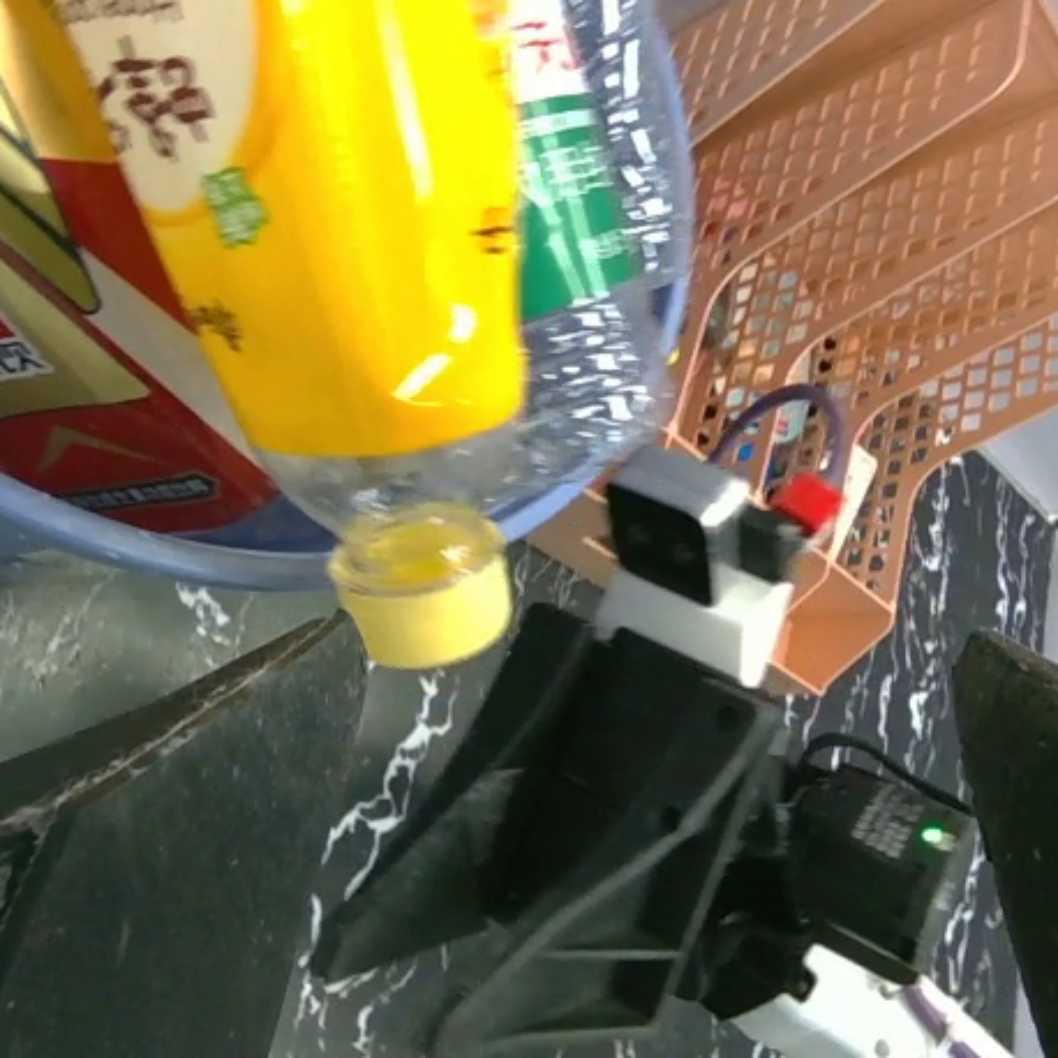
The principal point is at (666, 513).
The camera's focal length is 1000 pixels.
**Question:** Along the camera axes (x right, y forward, z up), how far is the green label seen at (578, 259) from the camera in each direction? Give signed values in centimeters.
**Answer:** (-1.6, 18.6, 4.7)

**Question:** If the camera's axes are x right, y forward, z up, what are the coordinates of the yellow bottle relative to the camera, in centimeters?
**Answer:** (-4.7, 12.5, 5.5)

